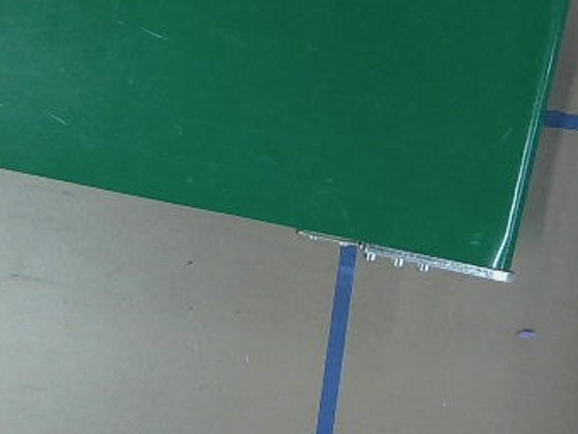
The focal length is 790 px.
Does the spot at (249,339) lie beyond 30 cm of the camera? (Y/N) Y.
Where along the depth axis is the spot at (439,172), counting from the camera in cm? 39.5 cm.
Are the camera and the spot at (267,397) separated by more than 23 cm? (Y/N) Y.
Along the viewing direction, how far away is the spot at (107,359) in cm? 47.7 cm.
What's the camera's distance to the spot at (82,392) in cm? 47.9 cm.
